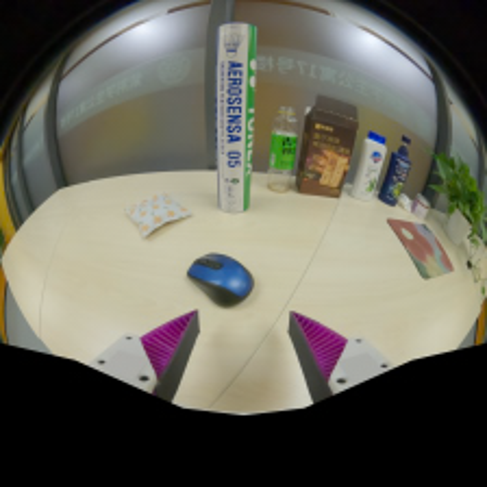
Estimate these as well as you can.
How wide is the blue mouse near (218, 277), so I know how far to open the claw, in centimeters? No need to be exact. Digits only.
5
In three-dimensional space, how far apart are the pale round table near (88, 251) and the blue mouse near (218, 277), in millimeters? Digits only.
294
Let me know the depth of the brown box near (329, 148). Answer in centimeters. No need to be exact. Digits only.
36
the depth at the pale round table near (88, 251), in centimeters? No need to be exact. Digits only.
29
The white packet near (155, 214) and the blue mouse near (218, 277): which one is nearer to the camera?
blue mouse
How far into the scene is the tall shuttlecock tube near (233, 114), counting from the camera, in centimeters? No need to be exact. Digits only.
25
